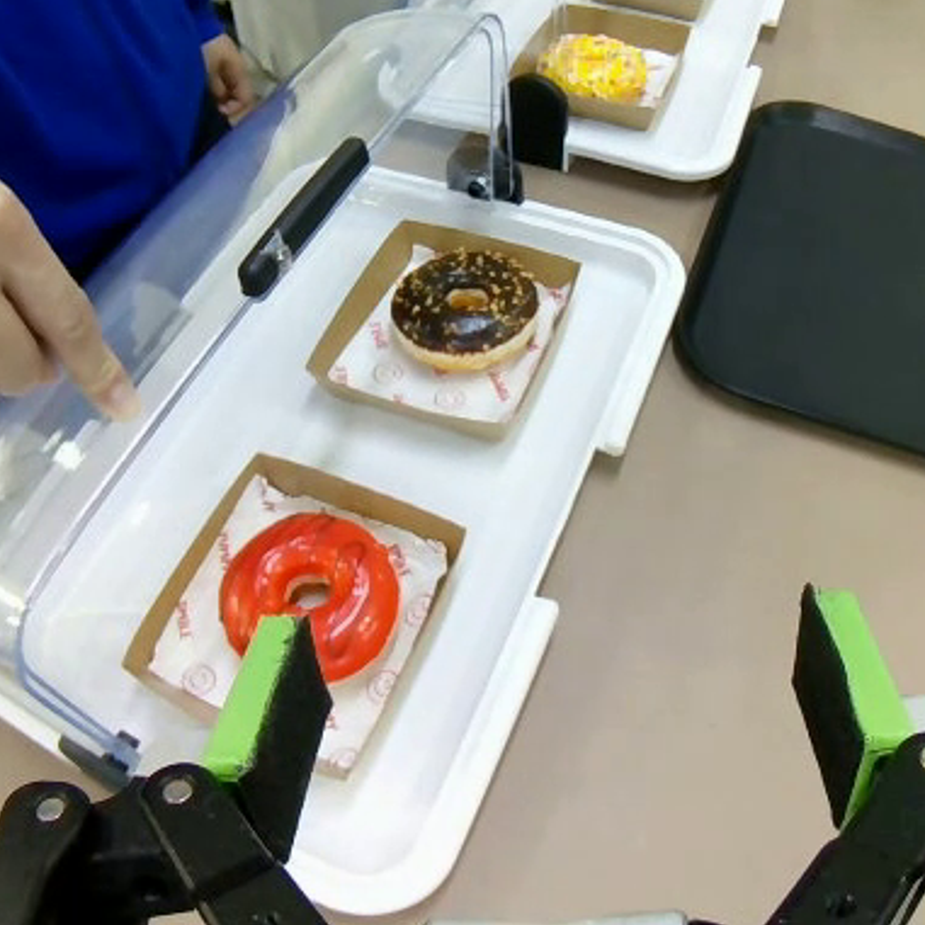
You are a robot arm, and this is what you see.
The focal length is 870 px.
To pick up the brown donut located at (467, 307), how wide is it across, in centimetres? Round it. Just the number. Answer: 9
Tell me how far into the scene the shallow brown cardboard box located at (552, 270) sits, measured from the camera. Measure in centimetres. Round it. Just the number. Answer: 58
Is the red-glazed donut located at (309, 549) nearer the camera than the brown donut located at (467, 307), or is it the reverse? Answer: red-glazed donut
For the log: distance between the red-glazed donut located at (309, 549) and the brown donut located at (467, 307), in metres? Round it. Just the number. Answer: 0.19
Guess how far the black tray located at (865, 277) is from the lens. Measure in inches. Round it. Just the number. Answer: 24
